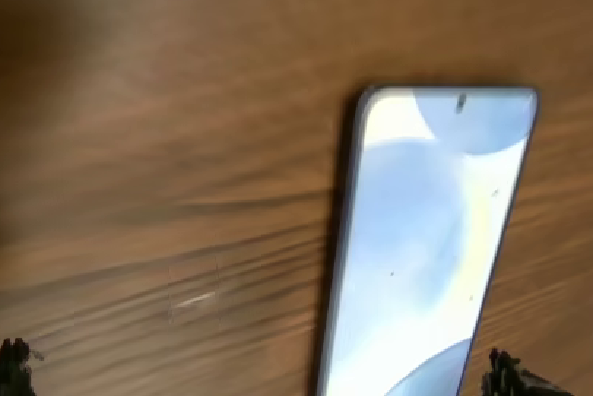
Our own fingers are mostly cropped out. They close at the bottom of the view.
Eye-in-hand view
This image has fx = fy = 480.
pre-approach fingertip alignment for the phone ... Right by 56 mm; up by 30 mm.
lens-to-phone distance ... 147 mm.
